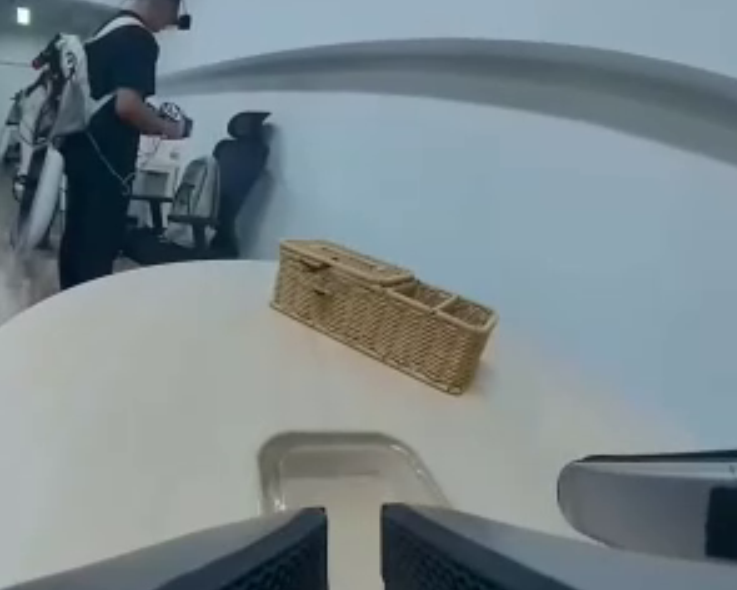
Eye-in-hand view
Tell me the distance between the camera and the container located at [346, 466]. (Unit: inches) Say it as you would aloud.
Nine inches.
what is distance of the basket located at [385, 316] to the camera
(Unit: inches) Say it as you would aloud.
Eighteen inches.
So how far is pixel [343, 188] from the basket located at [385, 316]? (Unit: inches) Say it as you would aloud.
Fifty inches.
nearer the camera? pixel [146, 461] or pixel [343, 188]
Pixel [146, 461].
